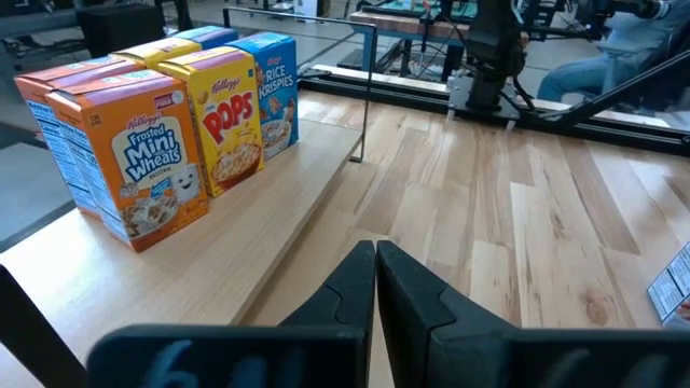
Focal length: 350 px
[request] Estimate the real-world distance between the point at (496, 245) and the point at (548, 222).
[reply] My estimate is 91 millimeters.
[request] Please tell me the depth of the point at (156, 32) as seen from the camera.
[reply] It's 3194 millimeters away.
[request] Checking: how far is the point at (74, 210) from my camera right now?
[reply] 313 millimeters.
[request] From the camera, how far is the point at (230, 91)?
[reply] Its depth is about 312 millimeters.
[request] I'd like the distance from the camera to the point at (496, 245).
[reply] The point at (496, 245) sits about 377 millimeters away.
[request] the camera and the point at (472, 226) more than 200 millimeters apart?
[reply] yes
